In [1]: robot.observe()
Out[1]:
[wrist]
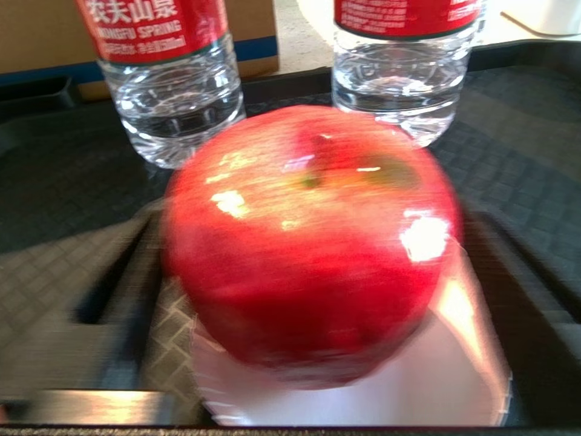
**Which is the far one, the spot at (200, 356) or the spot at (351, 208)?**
spot at (200, 356)

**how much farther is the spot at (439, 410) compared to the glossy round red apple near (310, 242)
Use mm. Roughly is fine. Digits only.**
32

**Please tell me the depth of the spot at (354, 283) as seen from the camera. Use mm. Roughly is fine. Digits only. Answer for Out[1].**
78

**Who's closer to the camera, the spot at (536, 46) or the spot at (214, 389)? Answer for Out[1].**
spot at (214, 389)

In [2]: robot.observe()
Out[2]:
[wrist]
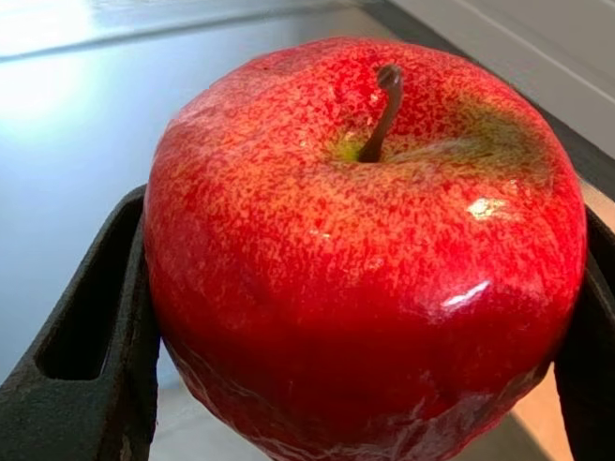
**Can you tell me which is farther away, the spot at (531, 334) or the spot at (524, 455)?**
spot at (524, 455)

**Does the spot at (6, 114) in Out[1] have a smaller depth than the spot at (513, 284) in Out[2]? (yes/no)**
No.

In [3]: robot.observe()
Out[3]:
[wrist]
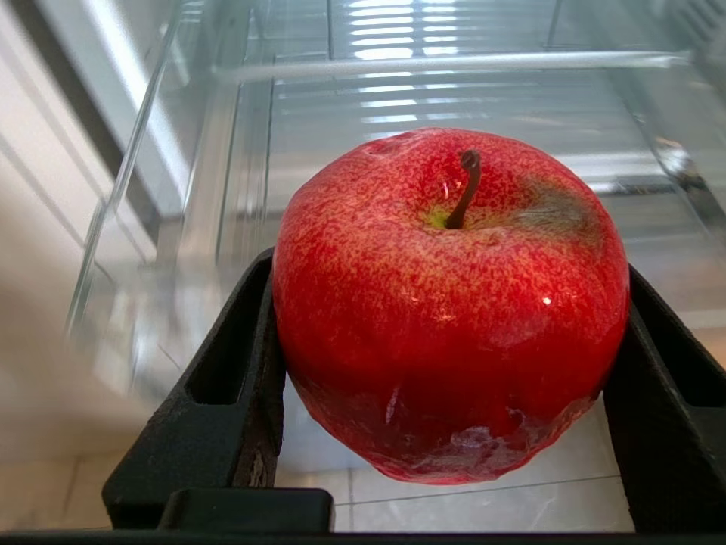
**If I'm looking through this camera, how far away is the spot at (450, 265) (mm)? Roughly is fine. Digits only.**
76

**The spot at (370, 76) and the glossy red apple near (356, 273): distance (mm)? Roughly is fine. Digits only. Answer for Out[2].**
40

